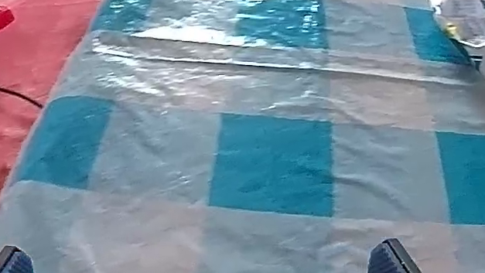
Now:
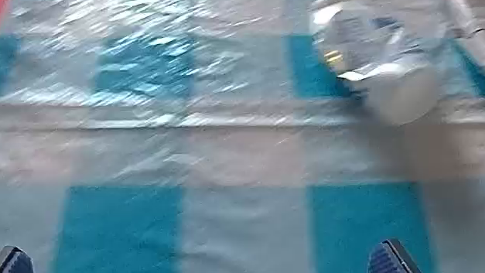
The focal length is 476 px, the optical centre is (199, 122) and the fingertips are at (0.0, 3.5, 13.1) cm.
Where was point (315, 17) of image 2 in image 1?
out of view
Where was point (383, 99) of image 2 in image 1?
out of view
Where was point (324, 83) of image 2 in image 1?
[440, 50]
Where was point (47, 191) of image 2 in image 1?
[200, 118]
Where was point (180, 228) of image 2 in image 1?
[331, 157]
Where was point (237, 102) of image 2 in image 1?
[369, 56]
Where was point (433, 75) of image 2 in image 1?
out of view
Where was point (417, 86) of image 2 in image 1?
out of view
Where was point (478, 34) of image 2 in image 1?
out of view
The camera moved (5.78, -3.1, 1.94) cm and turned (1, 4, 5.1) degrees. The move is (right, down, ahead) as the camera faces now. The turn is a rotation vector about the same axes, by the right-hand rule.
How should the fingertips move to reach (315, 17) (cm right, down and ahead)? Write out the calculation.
Same point in image 1: out of view, so can't triangulate
Depth by eye ≈ 27.2 cm
Right of the camera ≈ 6.9 cm
Down from the camera ≈ -6.2 cm
From the fingertips = (right, down, depth) - fingertips = (6.9, -6.2, 27.2) - (0.0, 3.5, 13.1) = (6.9, -9.7, 14.1) cm
Would closing now pinch that exact spot? no
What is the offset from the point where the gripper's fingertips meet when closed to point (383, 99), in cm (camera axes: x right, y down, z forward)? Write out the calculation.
Same point in image 1: out of view, so can't triangulate
Depth by eye ≈ 22.6 cm
Right of the camera ≈ 9.2 cm
Down from the camera ≈ -1.1 cm
From the fingertips = (right, down, depth) - fingertips = (9.2, -1.1, 22.6) - (0.0, 3.5, 13.1) = (9.2, -4.6, 9.5) cm
Would closing now pinch that exact spot? no
